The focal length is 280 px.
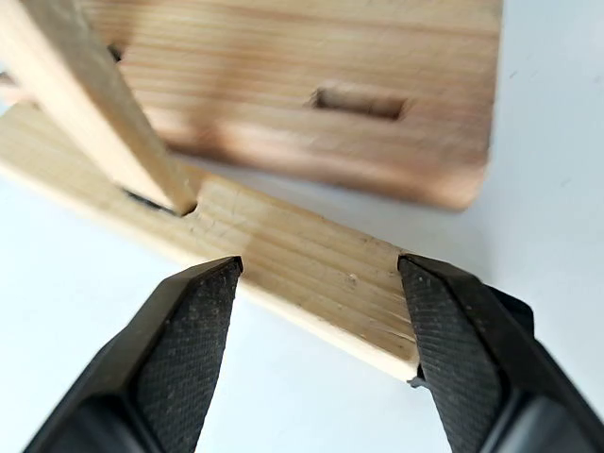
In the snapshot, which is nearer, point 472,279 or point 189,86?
point 472,279

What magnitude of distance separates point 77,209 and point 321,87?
0.116 metres

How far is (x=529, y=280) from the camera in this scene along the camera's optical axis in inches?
4.26

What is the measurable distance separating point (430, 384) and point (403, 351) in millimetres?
11

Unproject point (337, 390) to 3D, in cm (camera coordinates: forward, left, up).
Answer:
(10.5, -1.0, -5.4)

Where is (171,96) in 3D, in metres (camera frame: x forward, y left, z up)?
(0.128, 0.062, 0.066)

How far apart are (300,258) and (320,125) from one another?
0.057 metres

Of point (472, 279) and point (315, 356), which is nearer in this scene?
point (472, 279)

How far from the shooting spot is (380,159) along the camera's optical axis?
11.1cm

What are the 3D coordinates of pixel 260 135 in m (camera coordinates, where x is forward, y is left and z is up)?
(0.120, 0.021, 0.046)

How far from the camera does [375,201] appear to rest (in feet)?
0.412

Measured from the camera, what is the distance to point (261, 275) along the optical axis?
0.328 ft

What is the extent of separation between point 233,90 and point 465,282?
4.70 inches

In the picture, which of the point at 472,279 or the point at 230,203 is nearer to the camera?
the point at 472,279

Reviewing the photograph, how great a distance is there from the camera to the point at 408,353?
0.285 feet

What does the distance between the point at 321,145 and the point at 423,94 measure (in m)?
0.047

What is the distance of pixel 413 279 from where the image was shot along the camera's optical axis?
8.7 cm

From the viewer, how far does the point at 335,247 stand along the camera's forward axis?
0.102m

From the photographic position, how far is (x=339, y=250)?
102mm

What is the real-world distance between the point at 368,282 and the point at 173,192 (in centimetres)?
8.0

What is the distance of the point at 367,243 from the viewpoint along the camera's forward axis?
0.102 metres
